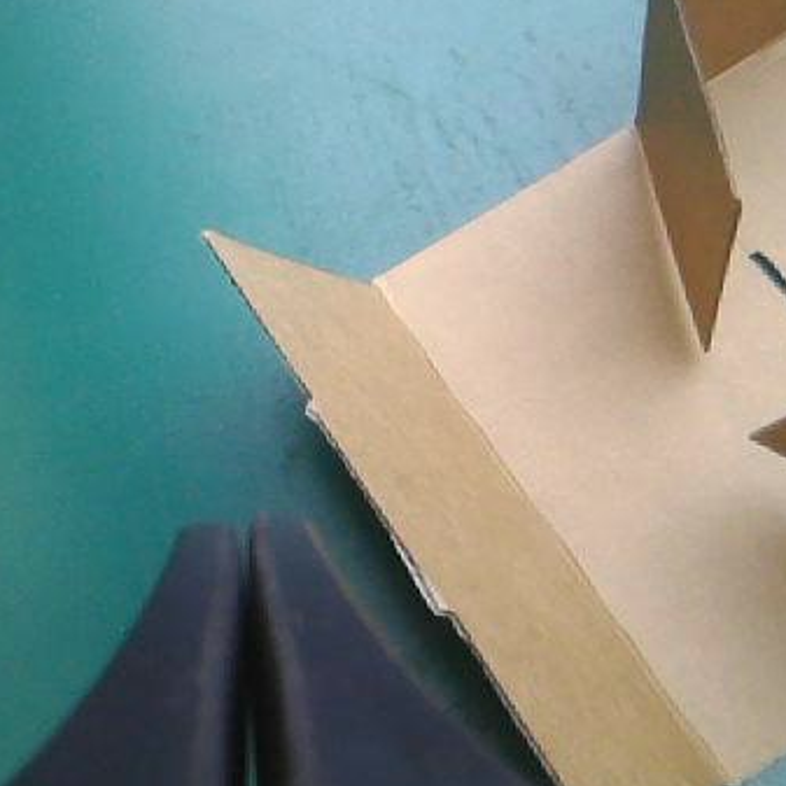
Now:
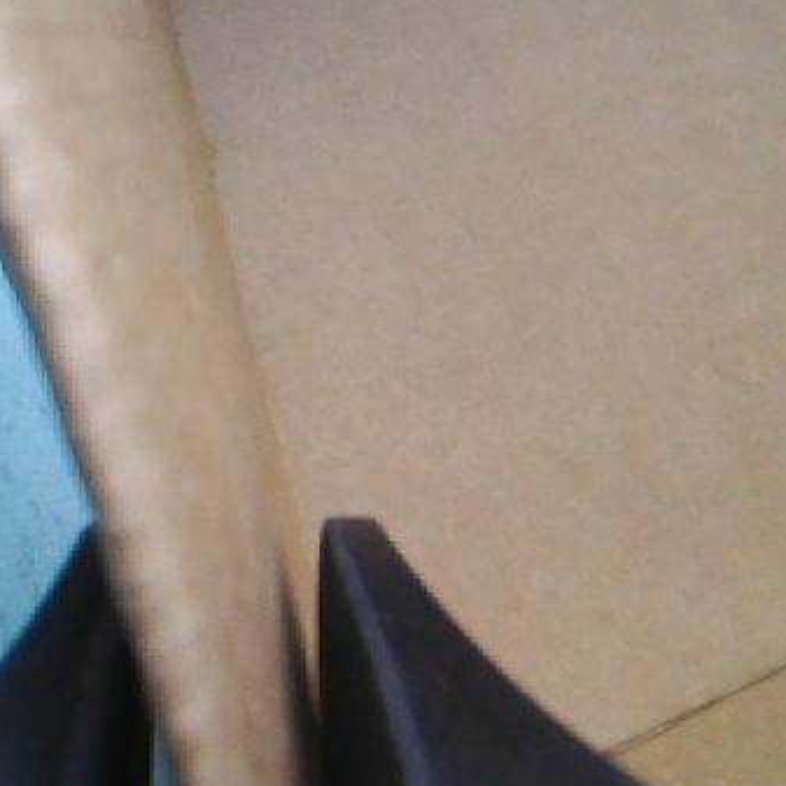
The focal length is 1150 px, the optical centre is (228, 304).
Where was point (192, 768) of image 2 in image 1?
moved
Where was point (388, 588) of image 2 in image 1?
on the gripper
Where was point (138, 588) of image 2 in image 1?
moved
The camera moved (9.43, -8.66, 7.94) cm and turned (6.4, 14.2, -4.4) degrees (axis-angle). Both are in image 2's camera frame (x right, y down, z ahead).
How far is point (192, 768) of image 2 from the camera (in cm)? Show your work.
In image 1: it moved, so can't triangulate
Depth by eye ≈ 7.8 cm
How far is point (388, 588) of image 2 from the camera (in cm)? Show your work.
In image 1: it moves with the camera, so can't triangulate
Depth by eye ≈ 9.9 cm
